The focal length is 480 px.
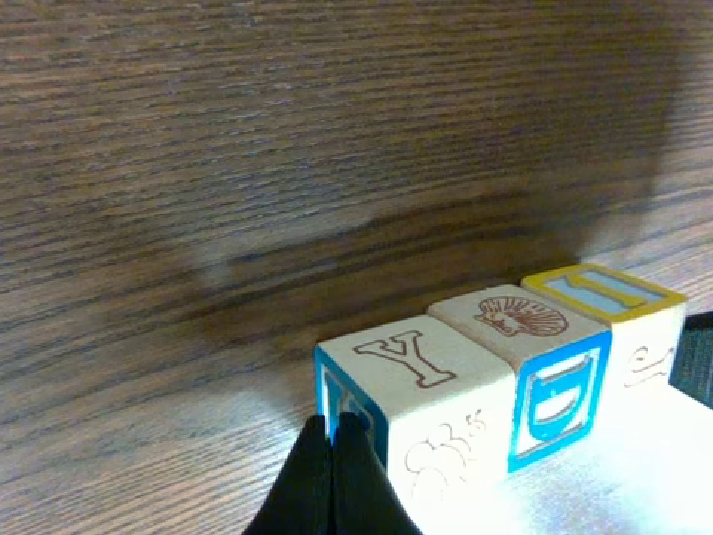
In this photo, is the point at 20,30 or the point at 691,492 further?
the point at 691,492

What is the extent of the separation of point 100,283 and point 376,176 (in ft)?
0.188

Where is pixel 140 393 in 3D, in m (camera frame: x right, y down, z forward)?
(-0.042, 0.024, 0.091)

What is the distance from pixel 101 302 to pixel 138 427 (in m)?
0.028

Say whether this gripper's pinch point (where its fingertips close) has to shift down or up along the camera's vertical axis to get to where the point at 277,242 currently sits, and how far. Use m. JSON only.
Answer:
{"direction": "up", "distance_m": 0.039}

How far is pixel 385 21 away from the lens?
9.3 cm

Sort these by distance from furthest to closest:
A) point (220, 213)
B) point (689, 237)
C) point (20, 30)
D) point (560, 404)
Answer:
point (689, 237)
point (560, 404)
point (220, 213)
point (20, 30)

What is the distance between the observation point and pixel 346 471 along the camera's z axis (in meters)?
0.069

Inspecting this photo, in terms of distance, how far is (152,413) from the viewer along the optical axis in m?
0.094

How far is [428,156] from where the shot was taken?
10.8 centimetres

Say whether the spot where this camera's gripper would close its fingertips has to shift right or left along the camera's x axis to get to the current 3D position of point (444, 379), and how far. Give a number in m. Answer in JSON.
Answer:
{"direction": "right", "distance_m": 0.022}

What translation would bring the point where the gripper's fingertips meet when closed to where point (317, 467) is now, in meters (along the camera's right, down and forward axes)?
(-0.001, -0.005, -0.024)

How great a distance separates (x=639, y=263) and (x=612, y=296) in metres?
0.048

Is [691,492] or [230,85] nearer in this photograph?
[230,85]

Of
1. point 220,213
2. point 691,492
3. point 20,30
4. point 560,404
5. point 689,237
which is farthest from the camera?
point 691,492

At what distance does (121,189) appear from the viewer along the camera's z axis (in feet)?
0.258

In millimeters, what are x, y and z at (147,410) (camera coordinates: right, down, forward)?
(-41, 28, 93)

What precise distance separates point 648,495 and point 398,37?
24.4cm

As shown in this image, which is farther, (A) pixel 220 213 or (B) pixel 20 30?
(A) pixel 220 213

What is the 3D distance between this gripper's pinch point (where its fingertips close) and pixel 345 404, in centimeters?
0.8

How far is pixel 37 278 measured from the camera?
0.076 metres

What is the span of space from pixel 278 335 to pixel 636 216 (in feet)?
0.396

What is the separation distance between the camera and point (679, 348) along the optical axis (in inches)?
5.28

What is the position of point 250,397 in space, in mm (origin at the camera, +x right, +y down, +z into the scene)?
(-23, 28, 104)

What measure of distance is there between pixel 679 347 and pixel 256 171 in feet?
0.402

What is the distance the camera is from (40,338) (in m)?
0.079

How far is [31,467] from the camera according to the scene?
0.279 ft
